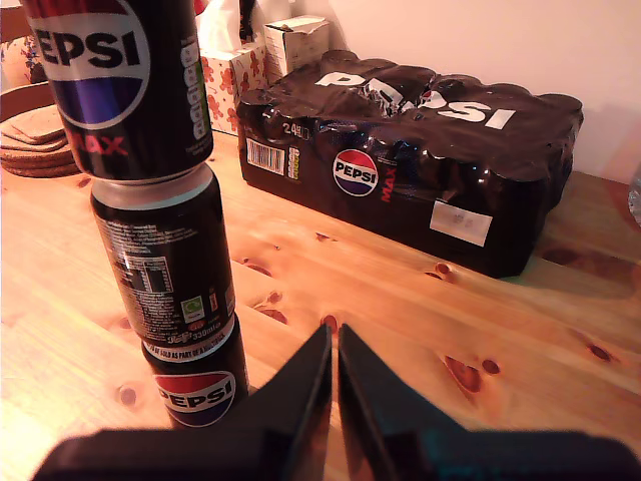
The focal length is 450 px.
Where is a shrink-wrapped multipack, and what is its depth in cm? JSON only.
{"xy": [421, 150], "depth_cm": 47.7}
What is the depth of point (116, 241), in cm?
22.7
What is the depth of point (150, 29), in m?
0.166
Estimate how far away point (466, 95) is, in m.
0.590
